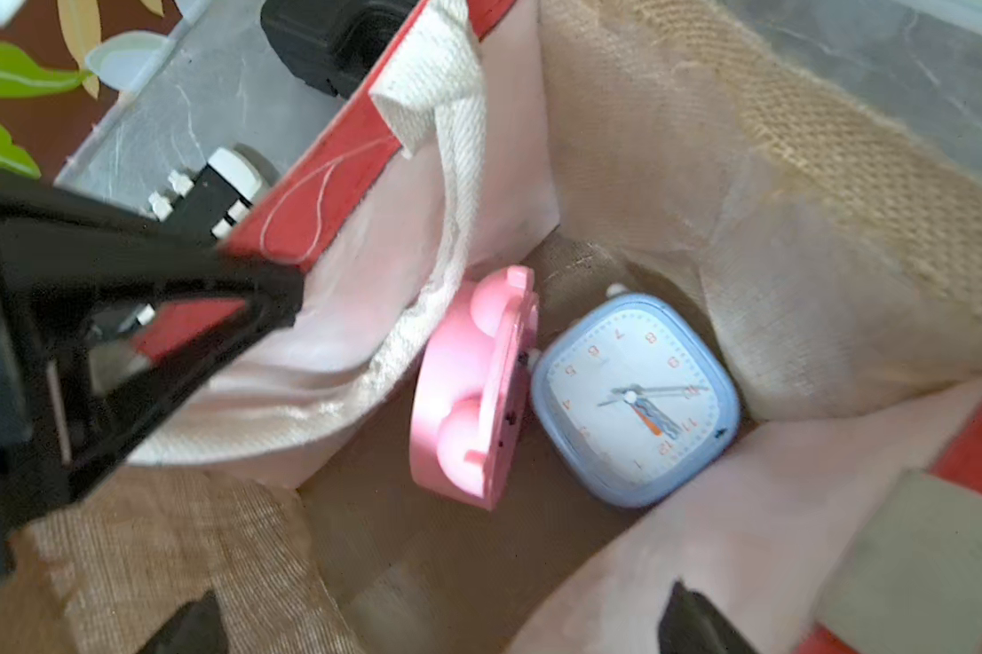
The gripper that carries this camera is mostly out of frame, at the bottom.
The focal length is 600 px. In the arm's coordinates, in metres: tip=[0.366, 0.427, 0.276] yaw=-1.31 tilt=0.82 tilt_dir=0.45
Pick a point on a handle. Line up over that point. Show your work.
Handle: pixel (444, 66)
Spot straight below the gripper: (519, 556)
Offset right in the image ≈ -0.002 m
Offset up in the image ≈ 0.124 m
Image right, in the arm's axes = (cos(yaw), sin(yaw)) = (cos(-1.31), sin(-1.31)) = (0.258, -0.966)
Image up, in the arm's axes = (-sin(yaw), cos(yaw)) = (0.966, 0.258)
Move = offset right × image right + offset up × image up = -0.002 × (0.258, -0.966) + 0.124 × (0.966, 0.258) = (0.119, 0.034) m
Target = tip + move = (0.366, 0.427) + (0.119, 0.034) = (0.485, 0.461) m
Length of the move = √(0.119² + 0.034²) = 0.124 m
Lined up before moving (within 0.02 m)? 0.124 ≥ 0.02, so no
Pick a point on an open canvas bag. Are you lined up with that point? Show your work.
Open canvas bag: pixel (778, 150)
Spot straight below the gripper: (519, 556)
Offset right in the image ≈ 0.084 m
Offset up in the image ≈ 0.104 m
Image right, in the arm's axes = (cos(yaw), sin(yaw)) = (cos(-1.31), sin(-1.31)) = (0.258, -0.966)
Image up, in the arm's axes = (-sin(yaw), cos(yaw)) = (0.966, 0.258)
Move = offset right × image right + offset up × image up = 0.084 × (0.258, -0.966) + 0.104 × (0.966, 0.258) = (0.122, -0.054) m
Target = tip + move = (0.366, 0.427) + (0.122, -0.054) = (0.488, 0.373) m
Length of the move = √(0.122² + (-0.054)²) = 0.133 m
Lined up (within 0.02 m)? 0.133 ≥ 0.02, so no
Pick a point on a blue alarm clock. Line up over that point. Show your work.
Blue alarm clock: pixel (632, 400)
Spot straight below the gripper: (519, 556)
Offset right in the image ≈ 0.064 m
Offset up in the image ≈ 0.074 m
Image right, in the arm's axes = (cos(yaw), sin(yaw)) = (cos(-1.31), sin(-1.31)) = (0.258, -0.966)
Image up, in the arm's axes = (-sin(yaw), cos(yaw)) = (0.966, 0.258)
Move = offset right × image right + offset up × image up = 0.064 × (0.258, -0.966) + 0.074 × (0.966, 0.258) = (0.088, -0.043) m
Target = tip + move = (0.366, 0.427) + (0.088, -0.043) = (0.454, 0.384) m
Length of the move = √(0.088² + (-0.043)²) = 0.098 m
Lined up before moving (within 0.02 m)? 0.098 ≥ 0.02, so no
